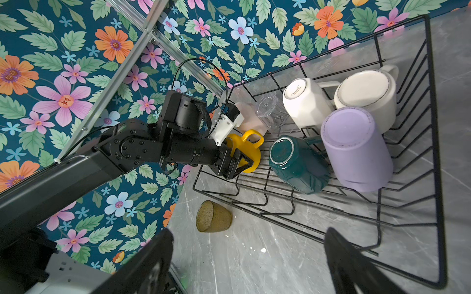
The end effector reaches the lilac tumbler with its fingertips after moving 12.9 cm right, 0.3 cm up and 11.8 cm forward.
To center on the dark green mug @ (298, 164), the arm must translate right.
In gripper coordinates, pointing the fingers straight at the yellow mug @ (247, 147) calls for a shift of 0.9 cm right and 11.4 cm down.
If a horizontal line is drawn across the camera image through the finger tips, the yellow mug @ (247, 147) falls above it.
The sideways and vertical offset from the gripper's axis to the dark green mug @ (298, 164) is 8.6 cm right and 5.9 cm down.
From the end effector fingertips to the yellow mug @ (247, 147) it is 33.8 cm.
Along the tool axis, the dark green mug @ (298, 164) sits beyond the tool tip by 16.0 cm.
